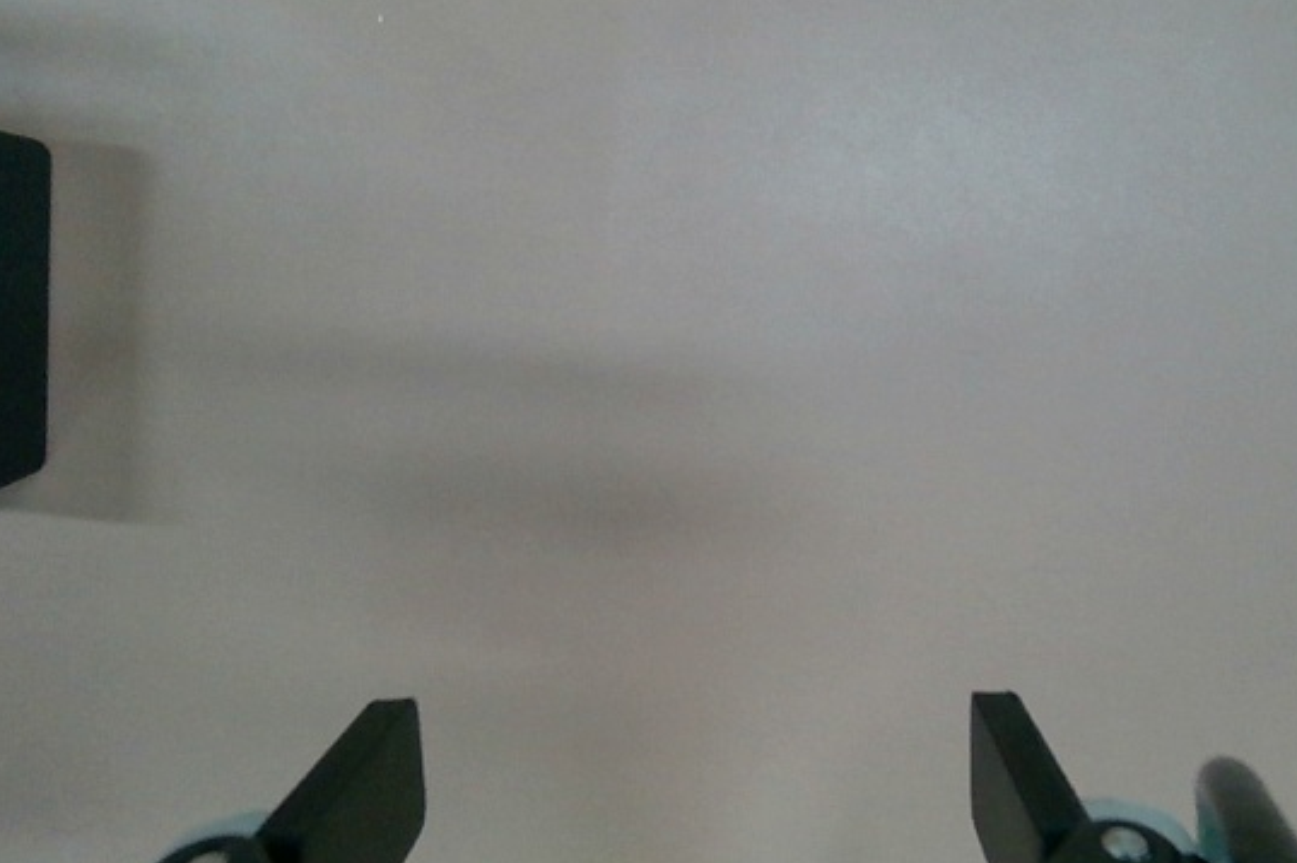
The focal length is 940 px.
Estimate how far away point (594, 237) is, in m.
0.601
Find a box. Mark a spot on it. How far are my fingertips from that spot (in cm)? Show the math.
Where the fingertips would meet: at (696, 709), depth ≈ 16.4 cm
Box: at (3, 307), depth ≈ 56.8 cm
Ahead = object depth - fingertip depth = 56.8 - 16.4 = 40.4 cm
Right of the fingertips ≈ -45.4 cm
Down from the fingertips ≈ -9.8 cm
Total distance = √(ahead² + right² + down²) = √(40.4² + (-45.4)² + (-9.8)²) = 61.6 cm
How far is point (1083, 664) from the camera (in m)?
0.638
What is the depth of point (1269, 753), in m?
0.644
